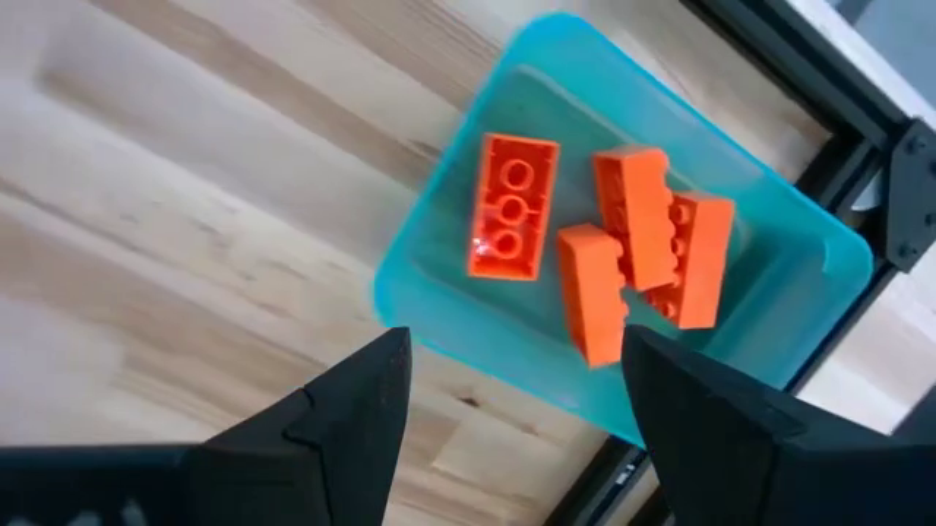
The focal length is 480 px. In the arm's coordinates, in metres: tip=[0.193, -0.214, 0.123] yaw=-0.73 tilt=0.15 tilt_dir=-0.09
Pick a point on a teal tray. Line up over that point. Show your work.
Teal tray: pixel (440, 263)
Going straight down, the gripper lands at: (471, 237)
Offset right in the image ≈ -0.014 m
Offset up in the image ≈ -0.019 m
Image right, in the arm's axes = (cos(yaw), sin(yaw)) = (cos(-0.73), sin(-0.73)) = (0.745, -0.667)
Image up, in the arm's axes = (-sin(yaw), cos(yaw)) = (0.667, 0.745)
Move = offset right · image right + offset up · image up = -0.014 · (0.745, -0.667) + (-0.019) · (0.667, 0.745) = (-0.023, -0.005) m
New position = tip + move = (0.193, -0.214) + (-0.023, -0.005) = (0.170, -0.219) m
Distance to move = √((-0.023)² + (-0.005)²) = 0.024 m
Already lined up (within 0.02 m)? 0.024 ≥ 0.02, so no
